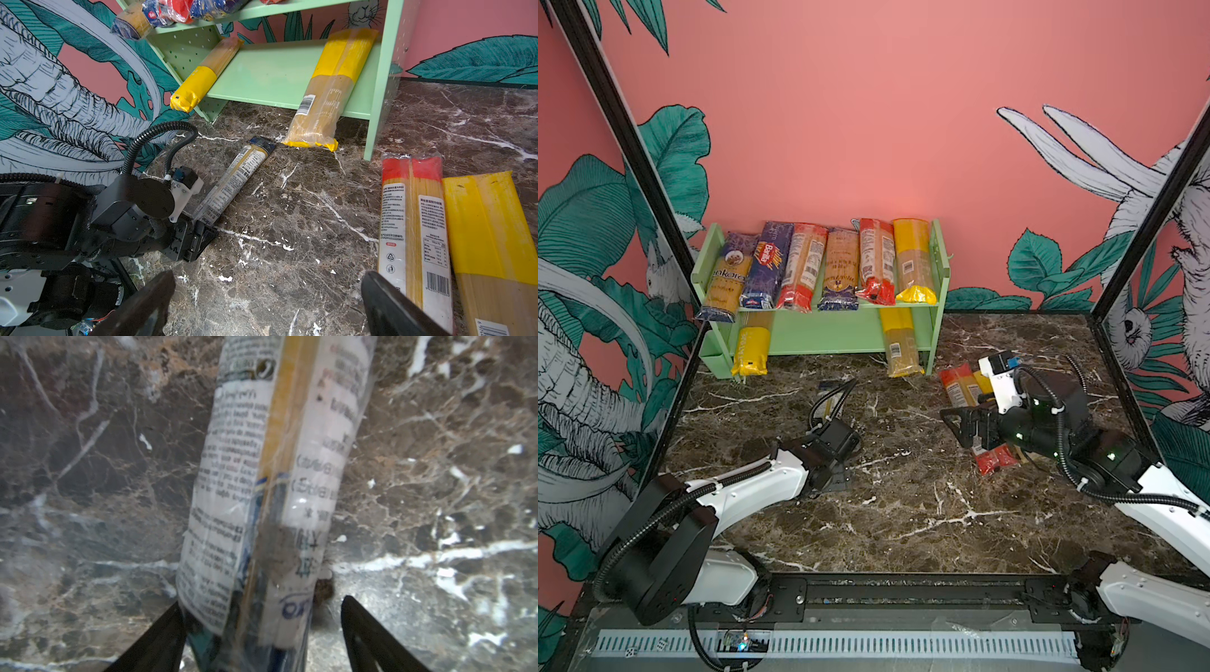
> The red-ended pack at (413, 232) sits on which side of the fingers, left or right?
Right.
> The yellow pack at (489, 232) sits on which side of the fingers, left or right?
Right.
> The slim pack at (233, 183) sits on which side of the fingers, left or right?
Left.
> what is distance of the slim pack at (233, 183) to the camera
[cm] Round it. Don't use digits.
Forty-three centimetres.
